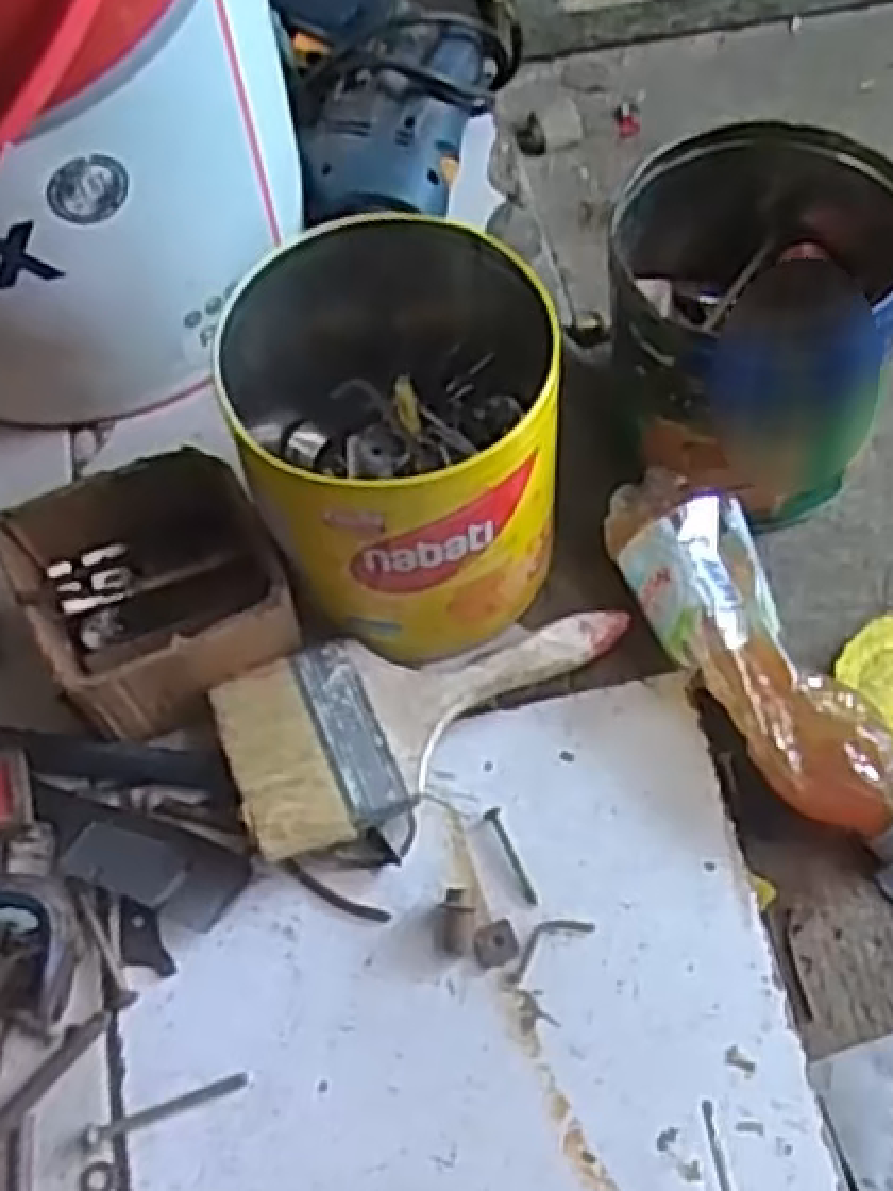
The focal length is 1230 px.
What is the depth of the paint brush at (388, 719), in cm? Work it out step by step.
Opposite edges: (232, 779), (630, 621)
True span parallel to the image plane ≈ 20.8 cm
Apparent span = √((630 − 232)² + (779 − 621)²) = 428 px
Depth = focal length × true span ÷ apparent span = 1230 × 20.8 ÷ 428 = 59.8 cm
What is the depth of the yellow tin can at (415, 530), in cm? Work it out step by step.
Opposite edges: (398, 212), (401, 664)
True span parallel to the image plane ≈ 22.1 cm
Apparent span = √((401 − 398)² + (664 − 212)²) = 452 px
Depth = focal length × true span ÷ apparent span = 1230 × 22.1 ÷ 452 = 60.1 cm
